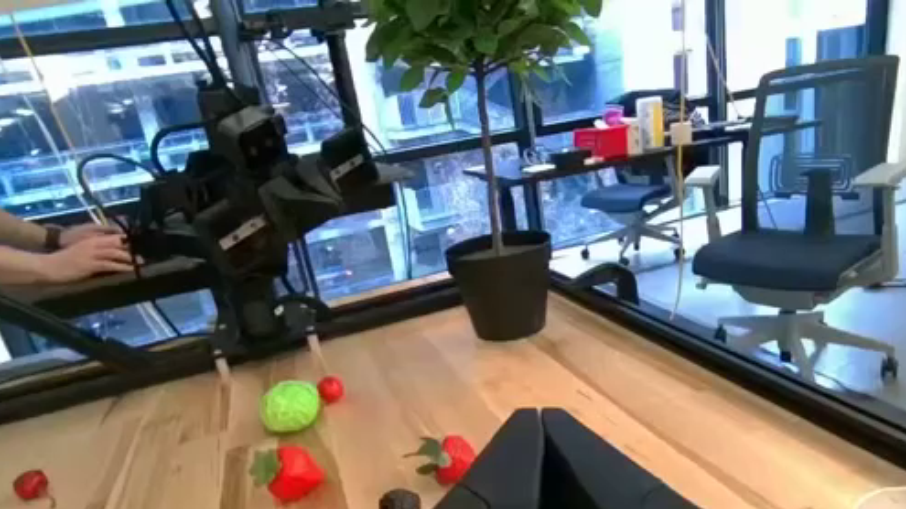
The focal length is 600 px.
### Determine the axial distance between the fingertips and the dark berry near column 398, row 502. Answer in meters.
About 0.22 meters along the axis.

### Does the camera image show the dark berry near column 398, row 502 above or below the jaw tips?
The dark berry near column 398, row 502 appears below the jaw tips in the camera image.

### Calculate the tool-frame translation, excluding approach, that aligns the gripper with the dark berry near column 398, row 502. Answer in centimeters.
It's 7 centimeters left and 18 centimeters down in the gripper's frame.

